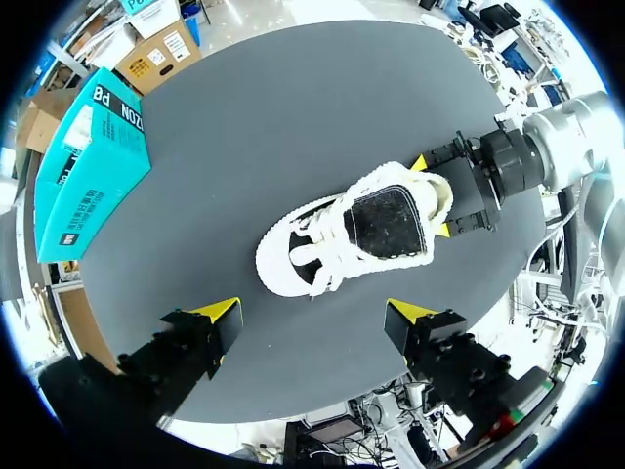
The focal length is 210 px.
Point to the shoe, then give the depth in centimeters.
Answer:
[352,235], 18.2 centimeters

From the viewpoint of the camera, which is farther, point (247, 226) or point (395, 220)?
point (247, 226)

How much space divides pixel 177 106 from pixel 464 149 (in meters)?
0.461

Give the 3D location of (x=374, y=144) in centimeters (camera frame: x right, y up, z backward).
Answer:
(8.6, 12.5, -27.1)

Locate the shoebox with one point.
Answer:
[93, 166]

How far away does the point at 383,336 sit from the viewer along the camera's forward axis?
0.863 ft

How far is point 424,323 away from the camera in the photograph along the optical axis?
64 mm

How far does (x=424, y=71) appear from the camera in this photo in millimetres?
285

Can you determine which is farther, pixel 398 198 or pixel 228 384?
pixel 228 384

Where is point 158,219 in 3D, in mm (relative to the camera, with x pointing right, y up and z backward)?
(-244, 17, -256)

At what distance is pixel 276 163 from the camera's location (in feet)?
0.871

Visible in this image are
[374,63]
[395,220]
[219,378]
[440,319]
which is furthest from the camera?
[374,63]

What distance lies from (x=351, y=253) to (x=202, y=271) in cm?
20.9

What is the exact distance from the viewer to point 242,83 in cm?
26.8

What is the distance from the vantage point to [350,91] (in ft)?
0.899

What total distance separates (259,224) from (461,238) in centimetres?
31.0

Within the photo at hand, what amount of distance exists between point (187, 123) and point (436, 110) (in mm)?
435

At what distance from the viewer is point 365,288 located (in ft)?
0.867

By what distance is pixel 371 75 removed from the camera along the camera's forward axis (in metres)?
0.277
